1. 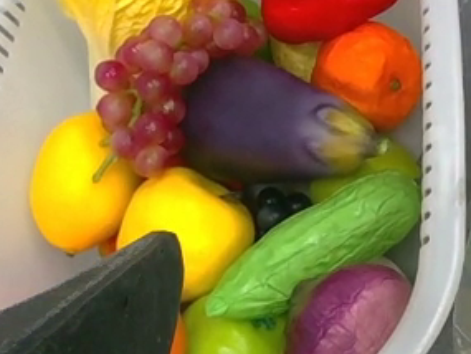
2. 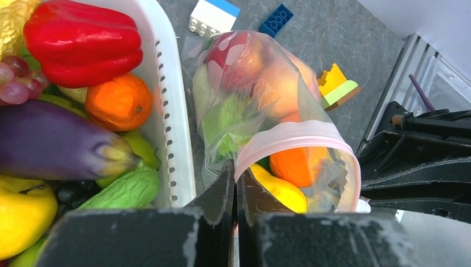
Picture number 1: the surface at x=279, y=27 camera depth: 435 millimeters
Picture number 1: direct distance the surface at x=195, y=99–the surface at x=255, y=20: 70 millimeters
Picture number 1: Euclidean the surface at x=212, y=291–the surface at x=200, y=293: 30 millimeters
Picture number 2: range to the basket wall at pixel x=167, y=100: 211 millimeters
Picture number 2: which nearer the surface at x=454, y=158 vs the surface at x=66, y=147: the surface at x=454, y=158
